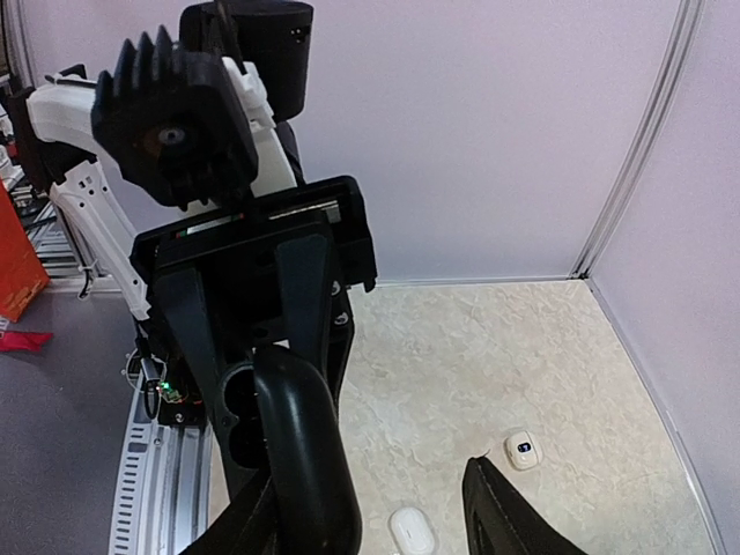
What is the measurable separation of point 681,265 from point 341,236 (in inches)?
25.69

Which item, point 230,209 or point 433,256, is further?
point 433,256

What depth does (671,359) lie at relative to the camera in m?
0.545

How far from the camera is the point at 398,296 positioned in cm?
67.9

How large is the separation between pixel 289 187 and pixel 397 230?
526mm

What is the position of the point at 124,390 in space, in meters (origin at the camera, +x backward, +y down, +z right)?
(-0.483, 0.168, -0.362)

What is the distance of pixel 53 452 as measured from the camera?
388 mm

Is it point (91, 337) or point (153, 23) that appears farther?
point (91, 337)

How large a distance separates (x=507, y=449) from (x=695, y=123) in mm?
600

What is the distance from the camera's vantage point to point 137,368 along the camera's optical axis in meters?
0.514

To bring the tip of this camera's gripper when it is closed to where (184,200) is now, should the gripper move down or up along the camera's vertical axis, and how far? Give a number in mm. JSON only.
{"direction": "up", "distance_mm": 76}

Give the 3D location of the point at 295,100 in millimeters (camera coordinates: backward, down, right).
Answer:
(-187, -90, -39)

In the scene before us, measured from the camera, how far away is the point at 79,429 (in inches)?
16.65

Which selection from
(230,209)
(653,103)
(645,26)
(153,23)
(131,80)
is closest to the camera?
(131,80)

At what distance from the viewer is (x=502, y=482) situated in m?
0.076

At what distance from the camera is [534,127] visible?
56.7cm

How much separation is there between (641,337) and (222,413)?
0.765m

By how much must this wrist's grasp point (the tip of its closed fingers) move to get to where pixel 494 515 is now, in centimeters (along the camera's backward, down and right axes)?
(2.5, -0.4, 2.4)

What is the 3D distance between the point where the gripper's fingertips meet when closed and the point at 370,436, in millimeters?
425

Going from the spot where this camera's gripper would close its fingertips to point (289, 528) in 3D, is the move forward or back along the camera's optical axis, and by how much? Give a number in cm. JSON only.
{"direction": "back", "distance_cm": 2.1}

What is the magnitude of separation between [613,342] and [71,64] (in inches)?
39.77

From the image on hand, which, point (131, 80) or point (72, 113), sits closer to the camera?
point (131, 80)

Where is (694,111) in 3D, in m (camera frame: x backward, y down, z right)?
(-0.459, -0.271, 0.533)

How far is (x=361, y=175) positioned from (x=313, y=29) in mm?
233

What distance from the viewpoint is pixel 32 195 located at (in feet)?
2.666

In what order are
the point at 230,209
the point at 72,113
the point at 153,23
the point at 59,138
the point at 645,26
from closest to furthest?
the point at 230,209 → the point at 72,113 → the point at 59,138 → the point at 153,23 → the point at 645,26

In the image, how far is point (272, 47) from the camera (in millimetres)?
161
